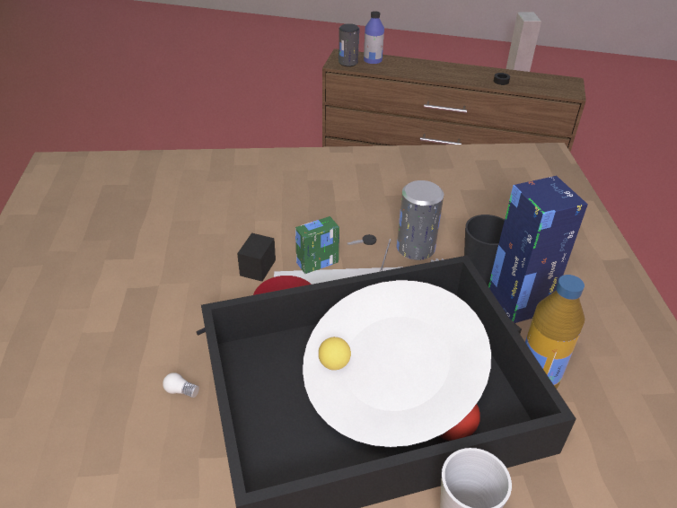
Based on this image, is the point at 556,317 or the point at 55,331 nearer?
the point at 556,317

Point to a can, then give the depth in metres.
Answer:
[419,219], 0.994 metres

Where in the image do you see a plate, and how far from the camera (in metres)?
[399, 363], 0.815 metres

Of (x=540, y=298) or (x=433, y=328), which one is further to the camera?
(x=540, y=298)

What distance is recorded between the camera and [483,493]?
0.695 m

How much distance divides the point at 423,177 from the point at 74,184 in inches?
26.52

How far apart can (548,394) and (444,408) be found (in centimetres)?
12.9

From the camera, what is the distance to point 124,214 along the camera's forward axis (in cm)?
113.4

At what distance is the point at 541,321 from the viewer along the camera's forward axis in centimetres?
78.6

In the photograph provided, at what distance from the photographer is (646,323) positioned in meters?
0.958

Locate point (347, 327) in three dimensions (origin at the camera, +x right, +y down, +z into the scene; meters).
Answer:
(0.013, 0.100, 0.862)

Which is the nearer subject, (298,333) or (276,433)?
(276,433)

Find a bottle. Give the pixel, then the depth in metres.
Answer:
(557, 327), 0.775 metres

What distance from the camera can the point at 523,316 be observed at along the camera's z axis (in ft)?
3.109

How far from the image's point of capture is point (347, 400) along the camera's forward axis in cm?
79.2

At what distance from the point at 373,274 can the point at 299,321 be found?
0.130 meters

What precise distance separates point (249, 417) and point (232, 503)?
0.115 m

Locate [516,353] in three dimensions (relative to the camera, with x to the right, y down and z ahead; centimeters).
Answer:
(23.4, 13.0, 82.8)

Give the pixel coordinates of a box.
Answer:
(317, 244)

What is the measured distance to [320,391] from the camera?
801 millimetres

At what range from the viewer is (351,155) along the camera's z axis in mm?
1296
